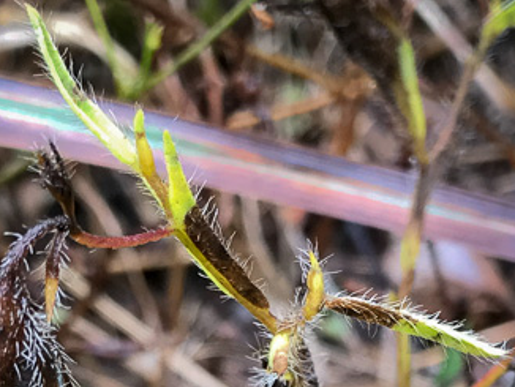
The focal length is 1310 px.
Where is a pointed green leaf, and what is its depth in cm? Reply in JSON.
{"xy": [81, 97], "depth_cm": 9.8}
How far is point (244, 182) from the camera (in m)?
0.139
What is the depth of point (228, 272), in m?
0.101
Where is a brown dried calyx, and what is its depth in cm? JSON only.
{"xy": [15, 343], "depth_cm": 10.1}
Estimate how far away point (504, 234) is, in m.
0.140
